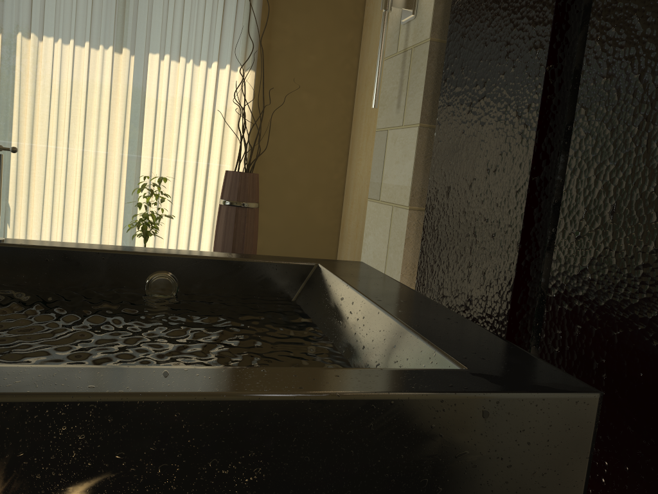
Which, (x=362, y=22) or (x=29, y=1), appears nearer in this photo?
(x=29, y=1)

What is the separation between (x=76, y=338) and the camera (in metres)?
1.15

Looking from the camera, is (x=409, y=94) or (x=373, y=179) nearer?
(x=409, y=94)

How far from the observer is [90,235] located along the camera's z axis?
11.7ft

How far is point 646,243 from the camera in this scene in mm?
1105

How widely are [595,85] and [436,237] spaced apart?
79 centimetres

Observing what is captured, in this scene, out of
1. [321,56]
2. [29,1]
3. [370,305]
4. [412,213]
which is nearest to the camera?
[370,305]

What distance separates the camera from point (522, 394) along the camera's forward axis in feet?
2.57

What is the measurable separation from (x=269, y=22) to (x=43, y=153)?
1630mm

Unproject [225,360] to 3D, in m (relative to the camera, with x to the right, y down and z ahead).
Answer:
(-0.20, 0.24, 1.12)

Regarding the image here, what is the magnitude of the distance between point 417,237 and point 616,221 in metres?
1.02

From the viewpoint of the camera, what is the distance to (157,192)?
12.0ft

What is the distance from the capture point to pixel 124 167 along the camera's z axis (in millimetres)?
3547

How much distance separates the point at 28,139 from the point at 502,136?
2.92 metres

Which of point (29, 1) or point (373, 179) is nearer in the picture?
point (373, 179)

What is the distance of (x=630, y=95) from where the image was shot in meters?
1.17

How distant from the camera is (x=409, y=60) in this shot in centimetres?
224

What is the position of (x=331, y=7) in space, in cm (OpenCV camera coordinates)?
(2, -154, 380)

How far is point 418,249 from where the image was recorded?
85.7 inches

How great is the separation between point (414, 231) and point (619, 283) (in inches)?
41.0

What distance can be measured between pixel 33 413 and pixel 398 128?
6.22 feet

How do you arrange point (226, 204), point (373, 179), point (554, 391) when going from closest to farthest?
1. point (554, 391)
2. point (373, 179)
3. point (226, 204)

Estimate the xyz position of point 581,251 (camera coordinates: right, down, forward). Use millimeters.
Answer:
(564, 30, 1274)
